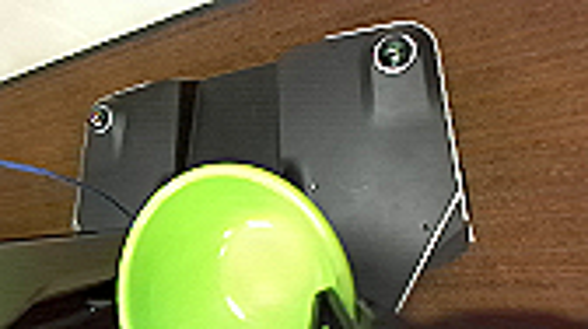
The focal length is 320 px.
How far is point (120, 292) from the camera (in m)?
0.16
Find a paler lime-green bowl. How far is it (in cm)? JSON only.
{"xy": [232, 253], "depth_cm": 18.4}
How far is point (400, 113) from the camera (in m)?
0.41
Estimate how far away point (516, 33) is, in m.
0.61
